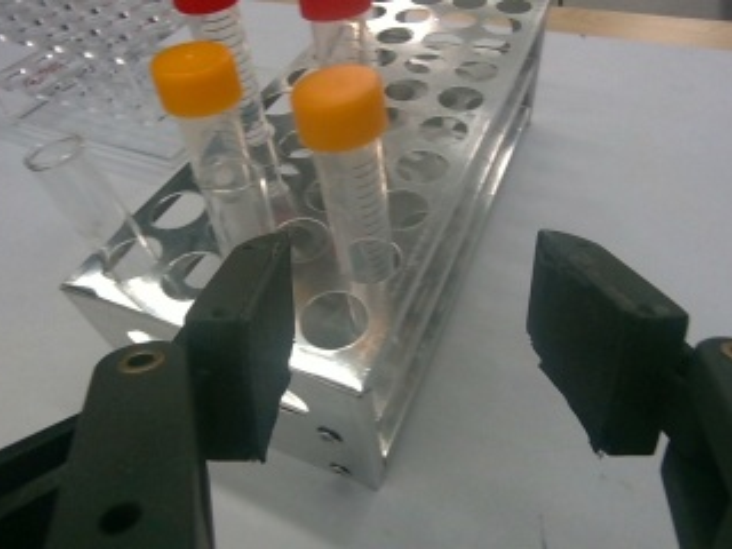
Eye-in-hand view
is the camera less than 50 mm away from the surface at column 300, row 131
No

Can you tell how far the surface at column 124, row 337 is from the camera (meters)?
Roughly 0.165 m from the viewpoint.

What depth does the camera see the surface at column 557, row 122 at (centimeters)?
31.2 cm.

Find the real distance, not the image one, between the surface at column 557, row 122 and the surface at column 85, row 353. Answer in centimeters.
Roughly 29.3 cm.

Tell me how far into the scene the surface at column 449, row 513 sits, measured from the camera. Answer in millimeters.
The depth is 169 mm.

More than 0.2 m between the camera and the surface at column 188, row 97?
No

